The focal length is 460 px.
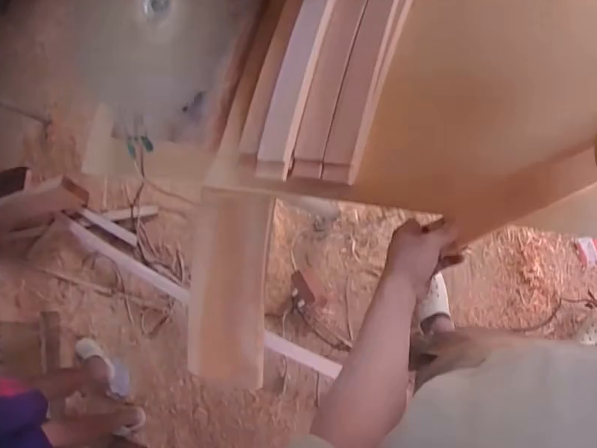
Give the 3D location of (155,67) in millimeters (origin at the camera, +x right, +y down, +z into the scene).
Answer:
(-251, -251, 704)

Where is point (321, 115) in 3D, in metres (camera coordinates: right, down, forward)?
(0.028, -0.157, 0.661)

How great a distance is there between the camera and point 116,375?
1763mm

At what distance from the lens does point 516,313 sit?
3.978 feet

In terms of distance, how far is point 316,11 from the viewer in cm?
67.6

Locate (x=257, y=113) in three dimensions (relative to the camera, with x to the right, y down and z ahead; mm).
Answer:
(-70, -166, 694)

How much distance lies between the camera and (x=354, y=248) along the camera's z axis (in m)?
1.459

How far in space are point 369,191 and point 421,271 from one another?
0.492ft

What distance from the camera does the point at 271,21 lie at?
2.558 feet

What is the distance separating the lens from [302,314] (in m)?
1.498

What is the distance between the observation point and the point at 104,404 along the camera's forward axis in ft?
5.707

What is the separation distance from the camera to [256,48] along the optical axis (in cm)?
78.7

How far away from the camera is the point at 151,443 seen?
164.5cm
